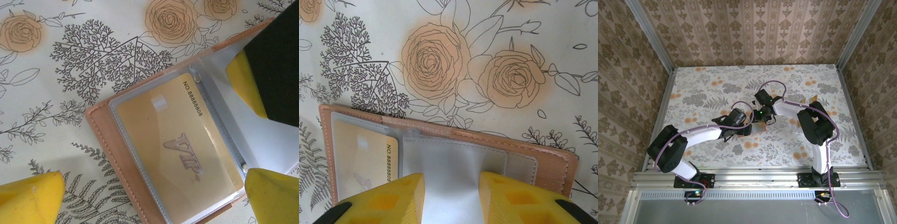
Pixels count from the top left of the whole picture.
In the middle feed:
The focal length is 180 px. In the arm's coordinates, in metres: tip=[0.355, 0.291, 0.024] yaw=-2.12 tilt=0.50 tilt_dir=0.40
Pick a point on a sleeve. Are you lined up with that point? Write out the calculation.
Sleeve: pixel (453, 159)
Spot straight below the gripper: (456, 175)
Gap right in the picture ≈ -0.001 m
Gap up in the picture ≈ 0.009 m
Picture right, in the arm's axes = (cos(yaw), sin(yaw)) = (cos(-2.12), sin(-2.12)) = (-0.522, -0.853)
Picture up, in the arm's axes = (-sin(yaw), cos(yaw)) = (0.853, -0.522)
Move = gap right × picture right + gap up × picture up = -0.001 × (-0.522, -0.853) + 0.009 × (0.853, -0.522) = (0.008, -0.004) m
New position = tip + move = (0.355, 0.291) + (0.008, -0.004) = (0.363, 0.287) m
Length of the move = √(0.008² + (-0.004)²) = 0.009 m
Lined up (within 0.02 m)? 0.009 < 0.02, so yes
